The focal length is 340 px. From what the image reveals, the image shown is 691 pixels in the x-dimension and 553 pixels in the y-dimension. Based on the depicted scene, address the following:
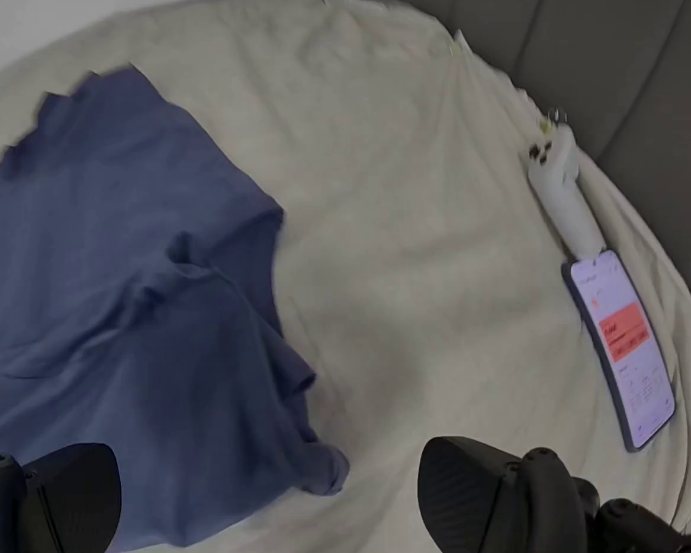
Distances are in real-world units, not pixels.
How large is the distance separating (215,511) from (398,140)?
0.989 ft

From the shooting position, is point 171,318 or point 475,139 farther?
point 475,139

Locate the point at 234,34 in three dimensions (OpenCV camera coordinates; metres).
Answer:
(-0.144, -0.362, 0.397)

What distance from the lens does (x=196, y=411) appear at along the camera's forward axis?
152 millimetres

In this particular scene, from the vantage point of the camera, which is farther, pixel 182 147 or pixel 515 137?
pixel 515 137

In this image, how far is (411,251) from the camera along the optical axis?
22.7 cm

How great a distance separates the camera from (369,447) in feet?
0.536

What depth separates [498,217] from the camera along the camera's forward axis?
10.18 inches

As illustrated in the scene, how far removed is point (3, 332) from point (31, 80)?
52.4cm

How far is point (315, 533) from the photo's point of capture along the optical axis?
0.450ft

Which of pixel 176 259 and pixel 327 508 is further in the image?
pixel 176 259

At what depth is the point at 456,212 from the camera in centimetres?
25.2

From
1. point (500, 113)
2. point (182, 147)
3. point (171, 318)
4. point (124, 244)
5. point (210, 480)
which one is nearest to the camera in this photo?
point (210, 480)

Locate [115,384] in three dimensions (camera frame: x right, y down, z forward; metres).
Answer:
(-0.123, 0.060, 0.147)

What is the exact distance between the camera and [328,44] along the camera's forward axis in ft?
1.257

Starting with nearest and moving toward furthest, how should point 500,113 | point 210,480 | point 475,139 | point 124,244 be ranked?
point 210,480
point 124,244
point 475,139
point 500,113

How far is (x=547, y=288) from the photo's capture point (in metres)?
0.235

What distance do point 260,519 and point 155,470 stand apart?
0.060 meters

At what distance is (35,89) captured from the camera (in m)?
0.314

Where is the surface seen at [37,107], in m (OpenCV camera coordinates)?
(-0.402, -0.243, 0.283)

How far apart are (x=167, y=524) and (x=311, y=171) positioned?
9.85 inches

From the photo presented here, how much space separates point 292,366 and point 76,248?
176 millimetres

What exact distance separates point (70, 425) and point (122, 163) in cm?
20.9
